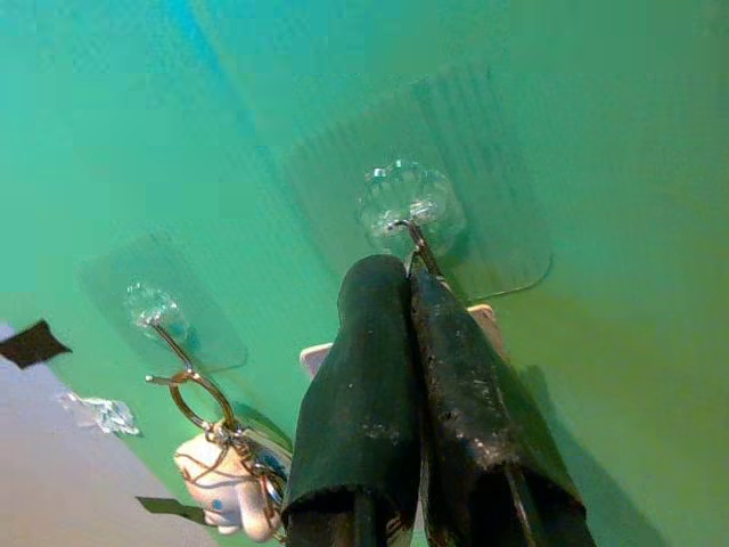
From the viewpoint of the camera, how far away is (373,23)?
0.306 feet

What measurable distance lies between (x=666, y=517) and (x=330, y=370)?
0.135m

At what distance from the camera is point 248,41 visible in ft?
0.339

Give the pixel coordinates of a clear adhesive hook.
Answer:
[407, 198]

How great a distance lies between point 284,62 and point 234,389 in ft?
0.399

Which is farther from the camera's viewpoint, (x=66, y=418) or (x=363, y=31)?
(x=66, y=418)

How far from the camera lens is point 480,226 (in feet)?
0.358

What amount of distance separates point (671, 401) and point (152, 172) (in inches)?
6.03

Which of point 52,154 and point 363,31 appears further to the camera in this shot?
point 52,154

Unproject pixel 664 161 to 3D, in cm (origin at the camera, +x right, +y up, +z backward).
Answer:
(5.9, 2.1, -9.0)

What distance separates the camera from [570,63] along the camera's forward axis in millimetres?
86

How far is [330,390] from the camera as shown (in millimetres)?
64

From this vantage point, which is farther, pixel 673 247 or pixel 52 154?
pixel 52 154

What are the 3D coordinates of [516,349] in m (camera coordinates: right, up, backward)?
(0.041, -0.021, -0.124)

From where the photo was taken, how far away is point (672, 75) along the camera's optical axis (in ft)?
0.268

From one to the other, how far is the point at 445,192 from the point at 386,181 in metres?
0.014

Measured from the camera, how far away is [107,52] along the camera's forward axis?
0.381 ft

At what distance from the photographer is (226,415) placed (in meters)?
0.167
